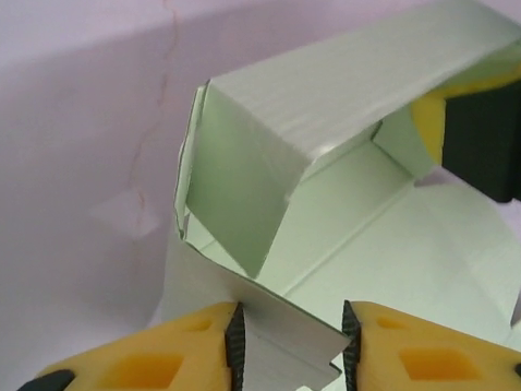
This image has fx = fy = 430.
* **tool tip to the paper box near (x=304, y=158) along axis:** 2 cm
* **alignment offset from the tool axis to the paper box near (x=304, y=158):** 0 cm right; 3 cm up
